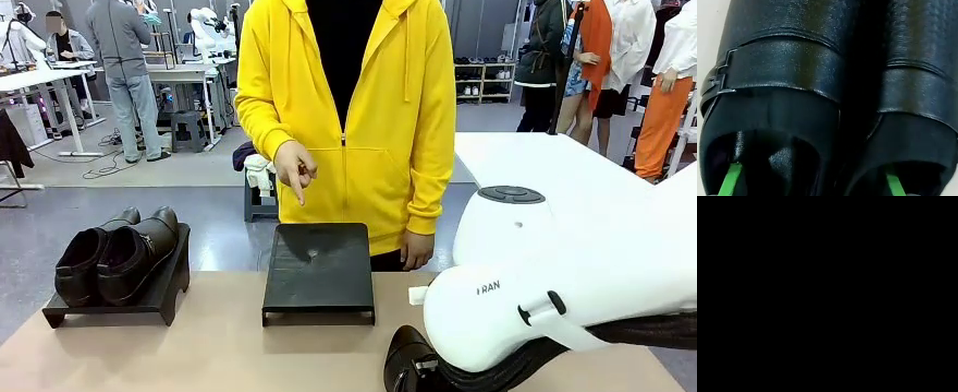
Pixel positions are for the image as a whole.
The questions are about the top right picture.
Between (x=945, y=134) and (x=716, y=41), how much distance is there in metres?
0.166

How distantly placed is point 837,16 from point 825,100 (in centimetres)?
4.0

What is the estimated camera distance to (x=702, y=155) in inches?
3.81

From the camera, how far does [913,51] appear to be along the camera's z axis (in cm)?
10.7

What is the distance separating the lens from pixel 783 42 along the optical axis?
0.326 feet

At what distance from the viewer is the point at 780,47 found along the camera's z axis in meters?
0.099

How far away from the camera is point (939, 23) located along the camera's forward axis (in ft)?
0.362

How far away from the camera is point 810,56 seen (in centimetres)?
9.6

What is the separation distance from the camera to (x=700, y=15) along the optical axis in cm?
16.3

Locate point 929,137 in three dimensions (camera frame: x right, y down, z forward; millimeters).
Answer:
(44, 16, 97)

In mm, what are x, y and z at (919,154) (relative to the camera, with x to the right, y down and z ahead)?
(39, 23, 94)

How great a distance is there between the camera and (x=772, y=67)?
96mm

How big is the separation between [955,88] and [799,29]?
0.080 metres

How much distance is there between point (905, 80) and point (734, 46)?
8.0cm

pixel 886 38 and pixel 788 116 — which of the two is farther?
pixel 886 38
